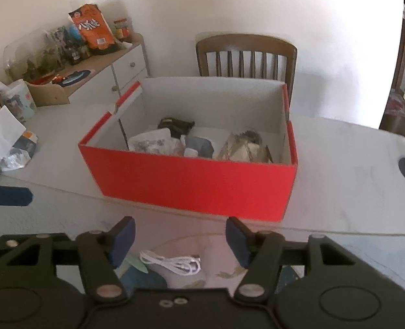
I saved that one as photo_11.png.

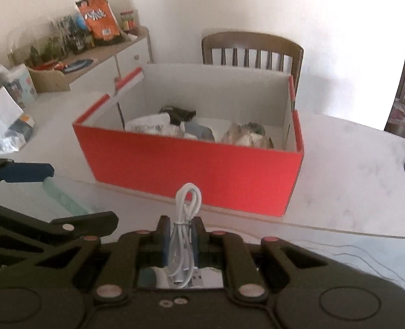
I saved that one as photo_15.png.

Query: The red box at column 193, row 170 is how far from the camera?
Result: 10.4 inches, roughly.
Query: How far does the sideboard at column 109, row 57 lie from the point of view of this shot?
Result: Roughly 31.4 inches from the viewpoint.
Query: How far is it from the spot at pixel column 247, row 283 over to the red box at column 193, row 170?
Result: Around 8.1 inches, point to point.
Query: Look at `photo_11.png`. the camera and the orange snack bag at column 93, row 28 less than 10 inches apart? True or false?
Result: False
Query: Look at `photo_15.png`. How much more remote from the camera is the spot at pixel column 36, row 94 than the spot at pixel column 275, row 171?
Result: Around 15.0 inches deeper.
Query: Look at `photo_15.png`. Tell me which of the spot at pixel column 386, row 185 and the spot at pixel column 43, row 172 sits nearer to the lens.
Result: The spot at pixel column 43, row 172 is closer to the camera.
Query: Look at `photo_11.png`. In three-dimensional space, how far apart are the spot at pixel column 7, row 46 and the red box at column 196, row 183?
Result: My estimate is 35.5 inches.
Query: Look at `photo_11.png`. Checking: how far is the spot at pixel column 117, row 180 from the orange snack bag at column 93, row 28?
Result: About 34.4 inches, straight-line.
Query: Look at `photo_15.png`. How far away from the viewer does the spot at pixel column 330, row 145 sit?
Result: The spot at pixel column 330, row 145 sits about 15.3 inches away.
